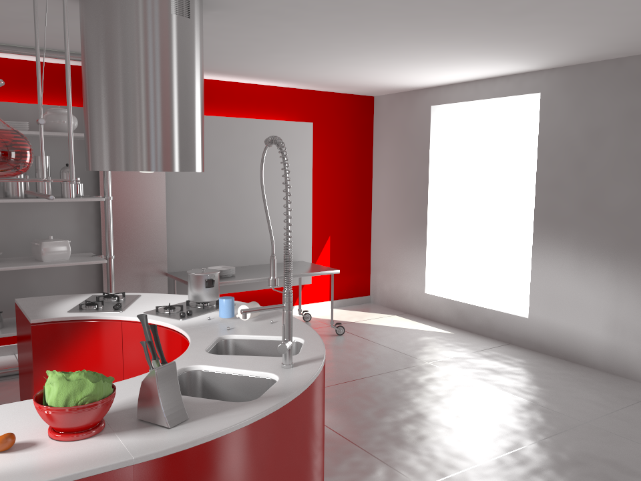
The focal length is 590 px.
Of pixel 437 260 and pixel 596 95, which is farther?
pixel 437 260

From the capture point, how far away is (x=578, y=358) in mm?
5209

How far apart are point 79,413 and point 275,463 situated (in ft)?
2.23

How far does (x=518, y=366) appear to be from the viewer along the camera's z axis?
16.9 feet

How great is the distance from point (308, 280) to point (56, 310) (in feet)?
12.0

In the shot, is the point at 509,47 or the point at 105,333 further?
the point at 509,47

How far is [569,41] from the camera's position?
4.20m

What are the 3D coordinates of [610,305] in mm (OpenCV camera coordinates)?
(2429, 545, 4939)

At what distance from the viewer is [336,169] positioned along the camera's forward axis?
23.4 ft

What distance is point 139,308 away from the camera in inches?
132

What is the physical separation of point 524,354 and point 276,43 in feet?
11.6

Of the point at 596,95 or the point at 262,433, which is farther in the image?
the point at 596,95

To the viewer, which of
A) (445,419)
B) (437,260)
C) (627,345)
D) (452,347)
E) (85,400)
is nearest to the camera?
(85,400)

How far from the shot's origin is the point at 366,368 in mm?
5052

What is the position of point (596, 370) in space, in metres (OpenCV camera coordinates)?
(2.37, 1.11, 5.05)

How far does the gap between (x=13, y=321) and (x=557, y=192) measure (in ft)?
15.7

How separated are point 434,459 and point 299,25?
282 centimetres

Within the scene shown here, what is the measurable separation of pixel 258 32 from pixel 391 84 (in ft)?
8.52

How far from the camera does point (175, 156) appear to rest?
3.12 meters

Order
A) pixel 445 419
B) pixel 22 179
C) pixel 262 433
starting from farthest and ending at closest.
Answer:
pixel 445 419, pixel 262 433, pixel 22 179

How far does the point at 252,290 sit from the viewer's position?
6.66m

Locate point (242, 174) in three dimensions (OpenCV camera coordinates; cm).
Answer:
(-81, -68, 612)

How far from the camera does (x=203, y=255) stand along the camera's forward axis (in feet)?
19.6
